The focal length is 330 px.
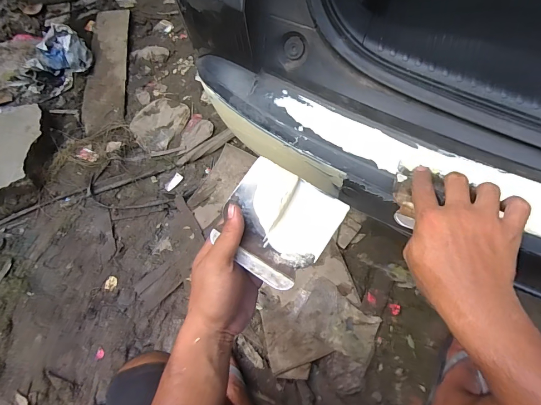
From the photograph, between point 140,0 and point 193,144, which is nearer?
point 193,144

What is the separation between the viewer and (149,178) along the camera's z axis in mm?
1102

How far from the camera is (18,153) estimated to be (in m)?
0.985

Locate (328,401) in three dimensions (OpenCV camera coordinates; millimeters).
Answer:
(137, 488, 824)

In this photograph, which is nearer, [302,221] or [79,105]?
[302,221]

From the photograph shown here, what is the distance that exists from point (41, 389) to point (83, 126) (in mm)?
855

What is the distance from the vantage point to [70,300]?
905 mm

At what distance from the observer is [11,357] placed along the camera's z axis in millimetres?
832

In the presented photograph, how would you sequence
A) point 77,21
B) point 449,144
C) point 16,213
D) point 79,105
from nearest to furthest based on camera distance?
point 449,144 → point 16,213 → point 79,105 → point 77,21

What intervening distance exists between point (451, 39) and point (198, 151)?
0.783 meters

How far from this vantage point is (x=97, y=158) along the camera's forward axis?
1.119m

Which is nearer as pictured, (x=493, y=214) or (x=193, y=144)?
(x=493, y=214)

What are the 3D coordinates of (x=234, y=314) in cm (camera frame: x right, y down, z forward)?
(-3.7, 11.0, 32.5)

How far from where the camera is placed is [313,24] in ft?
1.390

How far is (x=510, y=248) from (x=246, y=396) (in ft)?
2.193

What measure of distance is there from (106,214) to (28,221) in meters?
0.243

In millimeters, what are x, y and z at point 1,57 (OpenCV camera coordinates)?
(-1106, -597, 1264)

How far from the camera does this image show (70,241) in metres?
0.998

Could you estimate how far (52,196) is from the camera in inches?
41.58

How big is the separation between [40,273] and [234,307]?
923 mm

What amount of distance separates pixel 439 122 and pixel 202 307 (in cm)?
35.1

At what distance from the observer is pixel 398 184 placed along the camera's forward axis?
1.336ft

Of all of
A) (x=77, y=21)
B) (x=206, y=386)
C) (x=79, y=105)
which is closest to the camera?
(x=206, y=386)
